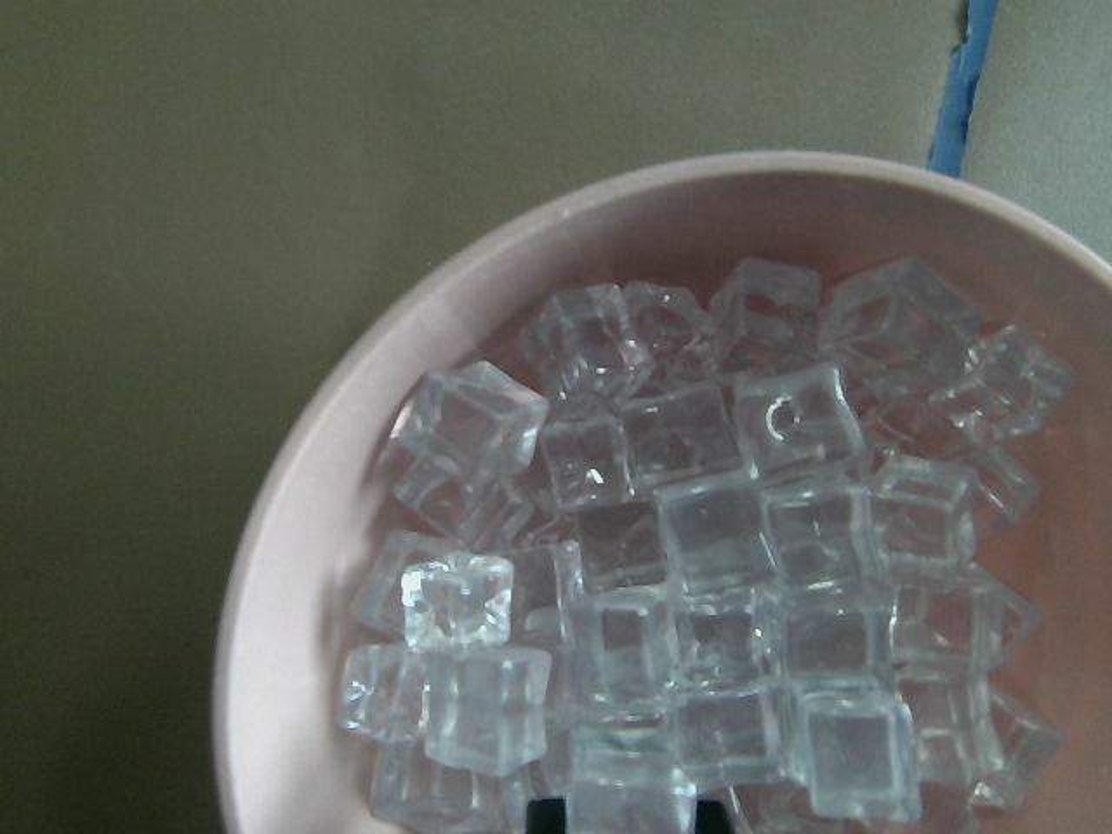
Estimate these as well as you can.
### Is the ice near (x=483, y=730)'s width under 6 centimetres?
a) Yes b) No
a

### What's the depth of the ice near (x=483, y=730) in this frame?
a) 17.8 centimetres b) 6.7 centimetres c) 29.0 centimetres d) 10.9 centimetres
a

